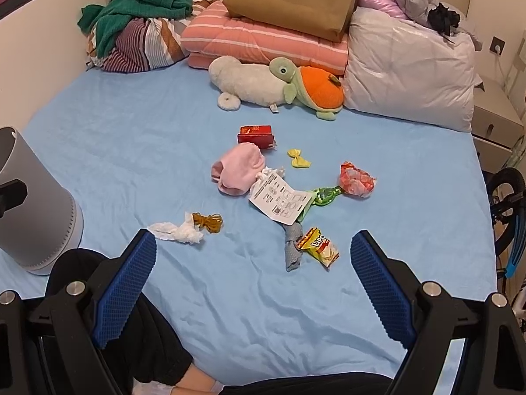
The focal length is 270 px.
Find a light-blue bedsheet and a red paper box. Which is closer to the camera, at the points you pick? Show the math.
Light-blue bedsheet: pixel (122, 124), depth ≈ 81.6 cm
Red paper box: pixel (256, 135), depth ≈ 64.5 cm
Comparison: 64.5 < 81.6
Answer: red paper box
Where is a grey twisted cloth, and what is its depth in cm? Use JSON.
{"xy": [290, 248], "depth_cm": 51.6}
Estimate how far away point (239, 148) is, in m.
0.617
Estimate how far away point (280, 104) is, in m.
0.824
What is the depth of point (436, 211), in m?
0.565
